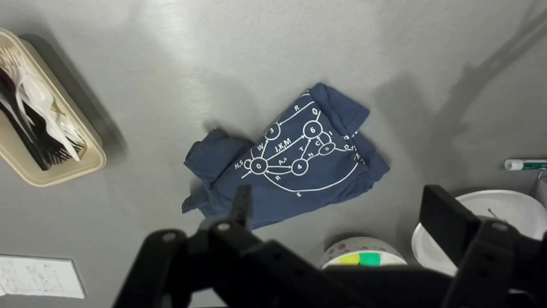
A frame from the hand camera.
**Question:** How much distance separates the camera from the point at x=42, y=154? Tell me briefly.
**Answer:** Depth: 19.9 inches.

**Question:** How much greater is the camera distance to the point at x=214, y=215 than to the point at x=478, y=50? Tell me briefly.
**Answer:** Looks like 4.7 inches.

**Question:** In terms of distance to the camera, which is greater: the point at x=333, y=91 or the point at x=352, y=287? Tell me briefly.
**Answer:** The point at x=333, y=91, I'd say.

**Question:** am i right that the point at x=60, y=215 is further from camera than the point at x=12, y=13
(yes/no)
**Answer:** yes

